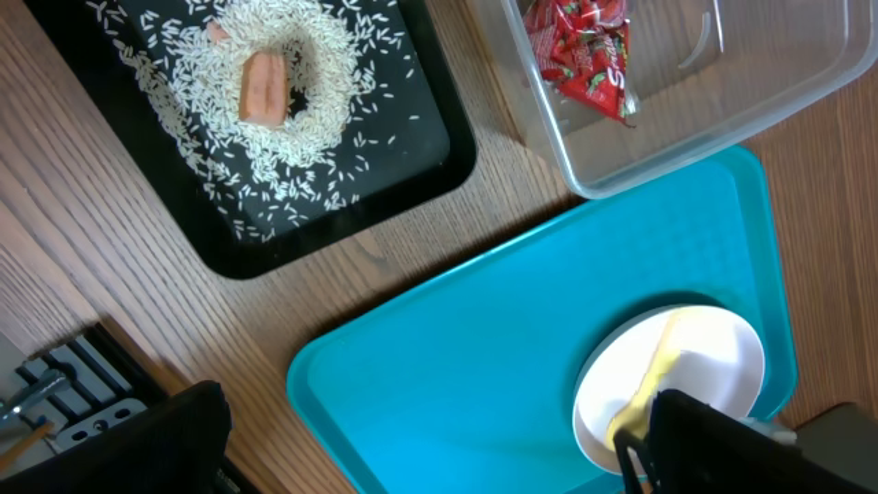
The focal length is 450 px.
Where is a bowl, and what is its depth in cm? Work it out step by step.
Pixel: (718, 372)
Edge pixels: (572, 419), (758, 336)
Apparent size = sqrt((758 - 572)^2 + (419 - 336)^2) = 204 px
True size: about 18.6 cm
Depth = focal length * true size / apparent size = 450 * 18.6 / 204 = 41.0 cm
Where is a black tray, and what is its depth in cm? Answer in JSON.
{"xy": [406, 179], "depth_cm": 31.5}
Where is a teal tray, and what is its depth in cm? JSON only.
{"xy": [431, 389], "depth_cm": 38.1}
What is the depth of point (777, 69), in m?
0.280
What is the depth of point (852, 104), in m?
0.354
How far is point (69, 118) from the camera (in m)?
0.272
